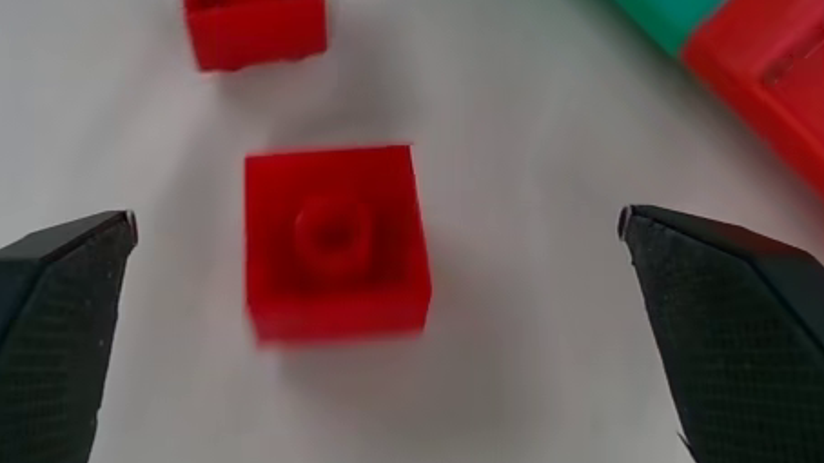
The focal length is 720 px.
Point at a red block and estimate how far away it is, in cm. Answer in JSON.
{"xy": [334, 242], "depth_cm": 13.2}
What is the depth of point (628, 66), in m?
0.185
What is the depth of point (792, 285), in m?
0.071
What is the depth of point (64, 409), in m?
0.076
